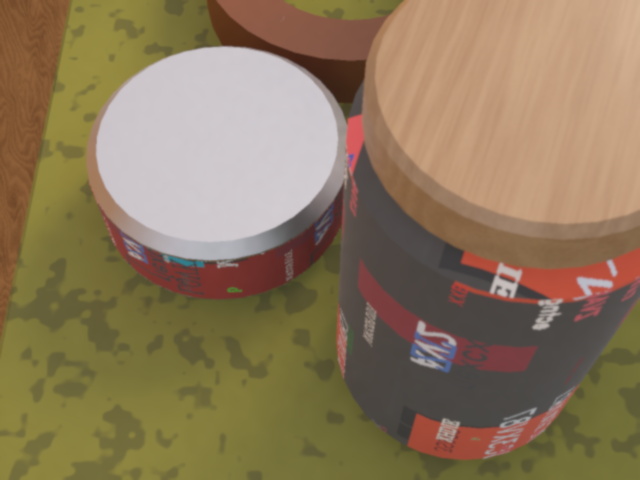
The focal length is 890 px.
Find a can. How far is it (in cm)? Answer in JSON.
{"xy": [220, 171], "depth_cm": 27.8}
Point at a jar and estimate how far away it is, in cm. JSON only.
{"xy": [488, 216], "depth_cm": 15.8}
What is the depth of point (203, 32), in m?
0.354
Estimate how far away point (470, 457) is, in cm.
26.0
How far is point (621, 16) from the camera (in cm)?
18.1
